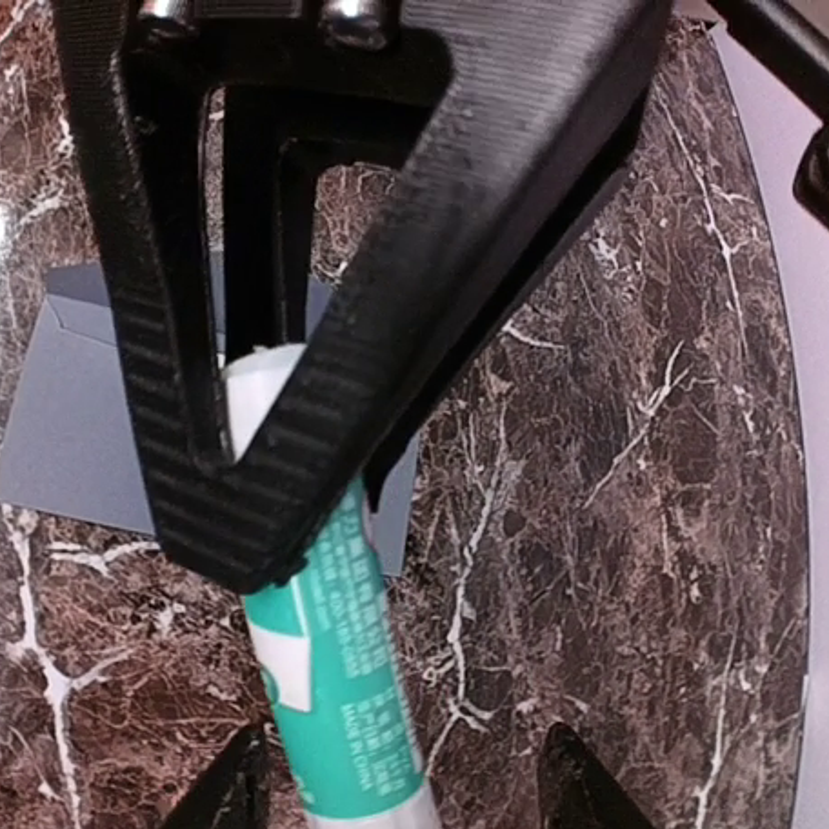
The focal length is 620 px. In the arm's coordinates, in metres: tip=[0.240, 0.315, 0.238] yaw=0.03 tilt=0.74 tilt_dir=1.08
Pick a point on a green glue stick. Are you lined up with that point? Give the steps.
Green glue stick: pixel (320, 631)
Spot straight below the gripper: (405, 754)
Gap right in the image ≈ -0.019 m
Gap up in the image ≈ 0.024 m
Image right, in the arm's axes = (cos(yaw), sin(yaw)) = (cos(0.03), sin(0.03)) = (1.000, 0.030)
Image up, in the arm's axes = (-sin(yaw), cos(yaw)) = (-0.030, 1.000)
Move = gap right · image right + gap up · image up = -0.019 · (1.000, 0.030) + 0.024 · (-0.030, 1.000) = (-0.020, 0.023) m
New position = tip + move = (0.240, 0.315) + (-0.020, 0.023) = (0.220, 0.338) m
Distance to move = √((-0.020)² + 0.023²) = 0.030 m
Lined up (within 0.02 m)? 0.030 ≥ 0.02, so no
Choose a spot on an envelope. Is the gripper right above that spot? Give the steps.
Envelope: pixel (66, 449)
Spot straight below the gripper: (405, 754)
Gap right in the image ≈ -0.082 m
Gap up in the image ≈ 0.078 m
Image right, in the arm's axes = (cos(yaw), sin(yaw)) = (cos(0.03), sin(0.03)) = (1.000, 0.030)
Image up, in the arm's axes = (-sin(yaw), cos(yaw)) = (-0.030, 1.000)
Move = gap right · image right + gap up · image up = -0.082 · (1.000, 0.030) + 0.078 · (-0.030, 1.000) = (-0.084, 0.076) m
New position = tip + move = (0.240, 0.315) + (-0.084, 0.076) = (0.156, 0.391) m
Distance to move = √((-0.084)² + 0.076²) = 0.113 m
Lined up (within 0.02 m)? 0.113 ≥ 0.02, so no
